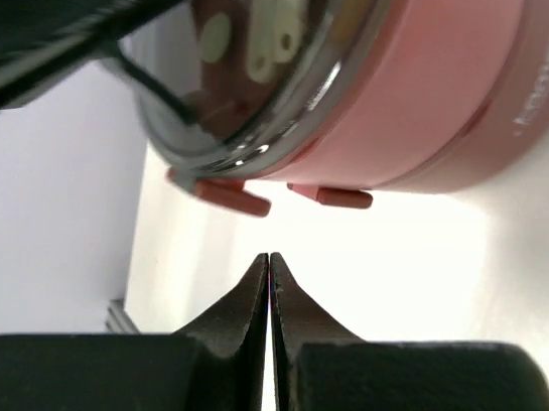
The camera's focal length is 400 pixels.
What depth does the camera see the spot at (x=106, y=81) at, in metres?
About 0.632 m
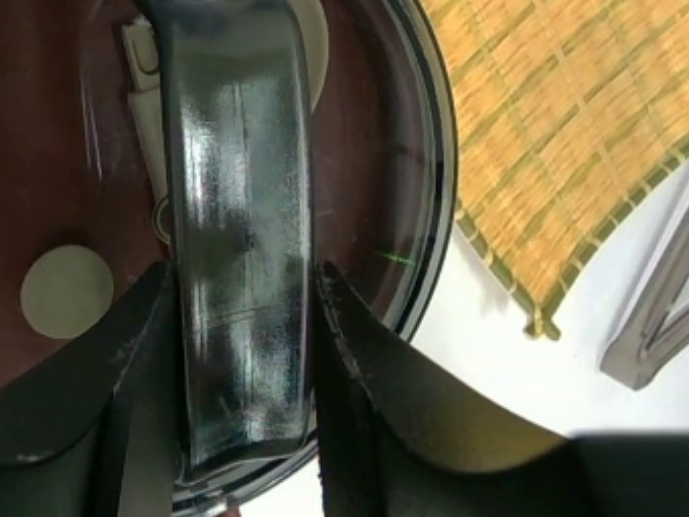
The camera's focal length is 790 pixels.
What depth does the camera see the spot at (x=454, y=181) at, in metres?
About 0.189 m
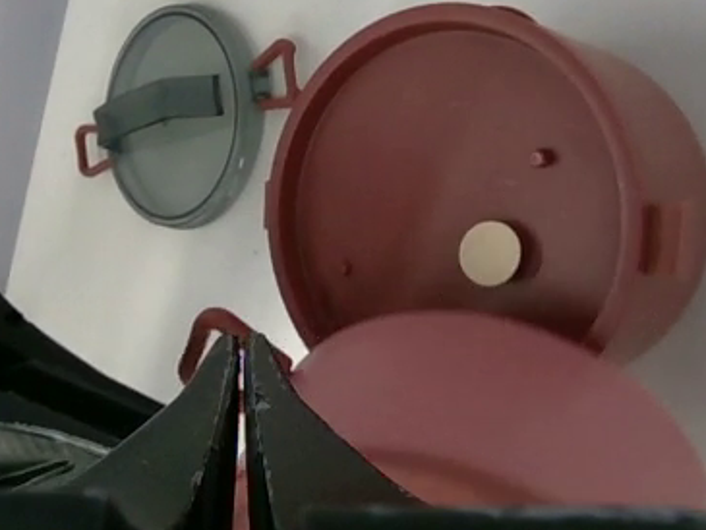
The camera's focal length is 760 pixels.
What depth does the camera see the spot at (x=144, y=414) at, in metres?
About 0.231 m
